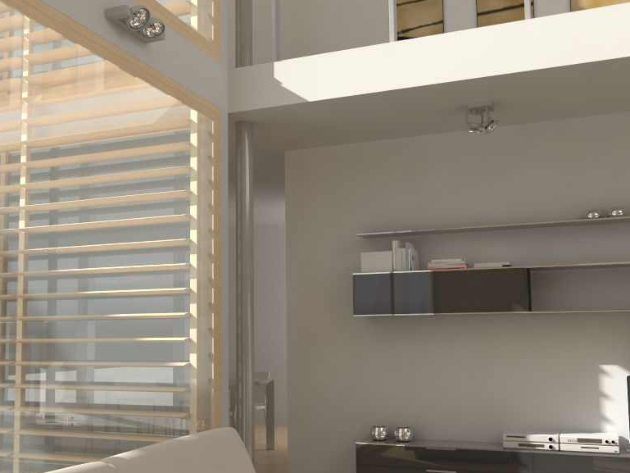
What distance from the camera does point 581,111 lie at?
5004 millimetres

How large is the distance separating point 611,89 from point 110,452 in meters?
3.60

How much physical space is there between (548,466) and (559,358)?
74cm

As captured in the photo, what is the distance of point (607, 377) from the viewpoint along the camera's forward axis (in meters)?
4.88

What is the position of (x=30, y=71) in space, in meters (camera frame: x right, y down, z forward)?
(-1.22, -0.71, 3.11)

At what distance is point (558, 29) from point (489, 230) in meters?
1.55

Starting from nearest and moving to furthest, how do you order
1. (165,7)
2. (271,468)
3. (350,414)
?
1. (165,7)
2. (350,414)
3. (271,468)

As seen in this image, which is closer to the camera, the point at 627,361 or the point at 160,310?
the point at 160,310

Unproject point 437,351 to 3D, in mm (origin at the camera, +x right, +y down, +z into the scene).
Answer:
(891, 834, 5287)

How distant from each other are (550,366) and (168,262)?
8.92ft

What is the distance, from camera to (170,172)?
414 centimetres

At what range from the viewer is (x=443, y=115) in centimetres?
503

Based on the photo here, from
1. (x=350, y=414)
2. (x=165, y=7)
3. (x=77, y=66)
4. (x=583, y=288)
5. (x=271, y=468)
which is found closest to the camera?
(x=77, y=66)

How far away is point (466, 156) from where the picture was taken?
212 inches

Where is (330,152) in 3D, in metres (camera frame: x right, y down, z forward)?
(0.12, -0.66, 5.77)

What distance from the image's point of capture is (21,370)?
9.61ft

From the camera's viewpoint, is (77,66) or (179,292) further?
(179,292)

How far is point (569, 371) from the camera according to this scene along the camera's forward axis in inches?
196

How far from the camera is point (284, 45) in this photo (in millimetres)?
6025

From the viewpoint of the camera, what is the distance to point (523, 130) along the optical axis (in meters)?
5.27

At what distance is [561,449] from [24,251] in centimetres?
352

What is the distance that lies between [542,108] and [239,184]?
2086 millimetres

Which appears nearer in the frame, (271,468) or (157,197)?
(157,197)
